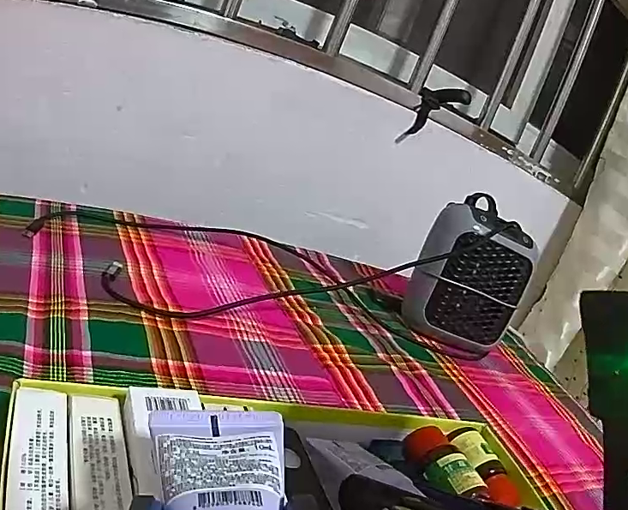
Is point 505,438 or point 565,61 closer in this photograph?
point 505,438

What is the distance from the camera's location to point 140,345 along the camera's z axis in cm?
30.4

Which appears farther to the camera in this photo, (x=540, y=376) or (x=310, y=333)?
(x=540, y=376)

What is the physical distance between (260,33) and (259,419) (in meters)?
0.572

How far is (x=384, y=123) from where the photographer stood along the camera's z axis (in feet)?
2.358

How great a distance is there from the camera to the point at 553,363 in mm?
871

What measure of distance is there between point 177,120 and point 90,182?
0.130m

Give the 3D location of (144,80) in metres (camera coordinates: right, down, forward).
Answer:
(-0.189, -0.215, 0.579)

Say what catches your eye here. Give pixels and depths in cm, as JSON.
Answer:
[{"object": "lilac tube", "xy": [220, 465], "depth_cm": 11.9}]

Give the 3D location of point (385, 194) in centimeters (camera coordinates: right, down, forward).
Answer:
(10.6, -9.1, 76.4)

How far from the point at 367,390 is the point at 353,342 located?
2.56 inches

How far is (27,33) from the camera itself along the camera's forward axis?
0.502 m

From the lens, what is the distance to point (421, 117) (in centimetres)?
72.9

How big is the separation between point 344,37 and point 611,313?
1.985 ft

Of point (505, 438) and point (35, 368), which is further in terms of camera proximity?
point (505, 438)

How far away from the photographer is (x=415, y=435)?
0.948ft

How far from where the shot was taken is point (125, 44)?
1.817ft

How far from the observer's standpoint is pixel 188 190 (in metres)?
0.652
